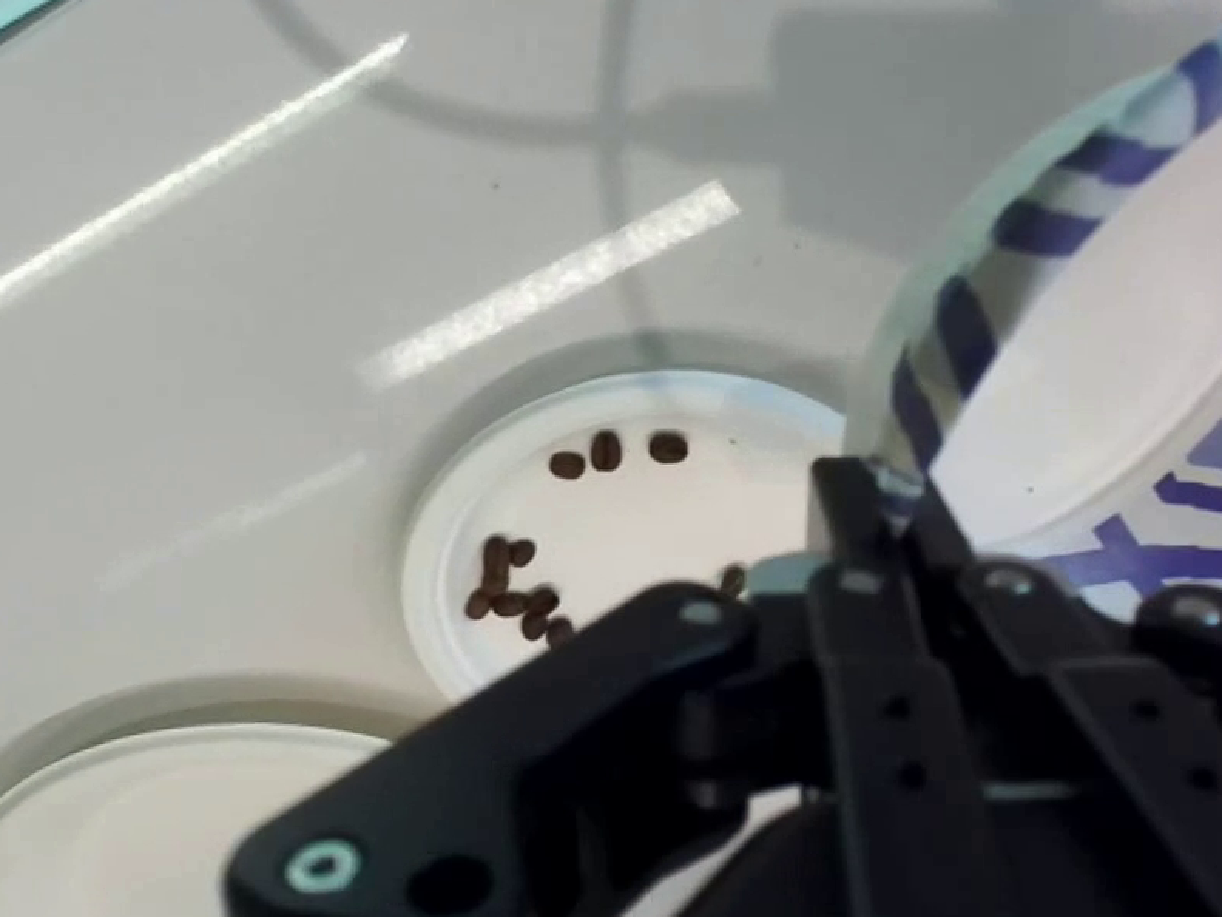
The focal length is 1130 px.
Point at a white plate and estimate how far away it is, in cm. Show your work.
Location: (645, 524)
Opposite edges: (403, 592), (822, 406)
Apparent size = √((822 - 403)² + (592 - 406)²) = 458 px
Actual size ≈ 12.6 cm
Depth = focal length × actual size / apparent size = 1130 × 12.6 / 458 = 31.1 cm
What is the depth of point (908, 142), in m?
0.259
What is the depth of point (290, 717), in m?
0.354
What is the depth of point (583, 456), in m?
0.303
